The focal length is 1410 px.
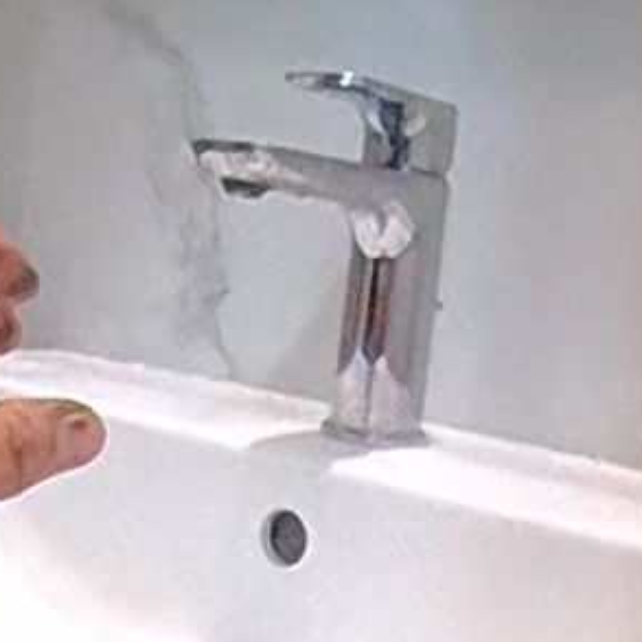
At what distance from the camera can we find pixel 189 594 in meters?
0.606

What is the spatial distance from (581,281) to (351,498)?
0.205 m

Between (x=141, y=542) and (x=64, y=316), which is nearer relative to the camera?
(x=141, y=542)

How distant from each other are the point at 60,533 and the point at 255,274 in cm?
20.7

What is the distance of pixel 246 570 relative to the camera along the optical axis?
0.599 metres

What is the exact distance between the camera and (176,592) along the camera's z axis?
0.609 meters

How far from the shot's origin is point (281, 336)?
772 millimetres

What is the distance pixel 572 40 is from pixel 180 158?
0.230 m

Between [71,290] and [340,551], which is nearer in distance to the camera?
[340,551]

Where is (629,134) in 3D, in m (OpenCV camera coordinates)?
(0.153, -0.092, 0.690)

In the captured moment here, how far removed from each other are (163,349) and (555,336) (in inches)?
8.84

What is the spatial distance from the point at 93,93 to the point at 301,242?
169 millimetres

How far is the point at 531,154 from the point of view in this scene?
27.50 inches

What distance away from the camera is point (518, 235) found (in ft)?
2.347

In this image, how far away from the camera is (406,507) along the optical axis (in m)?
0.568

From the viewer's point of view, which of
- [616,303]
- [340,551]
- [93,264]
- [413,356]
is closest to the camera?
[340,551]

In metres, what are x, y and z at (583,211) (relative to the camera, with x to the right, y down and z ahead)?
(0.133, -0.055, 0.705)

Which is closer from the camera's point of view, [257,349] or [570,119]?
[570,119]

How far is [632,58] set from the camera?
0.680m

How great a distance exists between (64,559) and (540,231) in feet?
0.926

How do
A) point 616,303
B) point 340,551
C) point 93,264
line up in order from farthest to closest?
point 93,264
point 616,303
point 340,551

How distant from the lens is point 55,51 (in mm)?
878

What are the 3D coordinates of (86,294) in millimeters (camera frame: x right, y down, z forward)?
(-138, -16, 831)
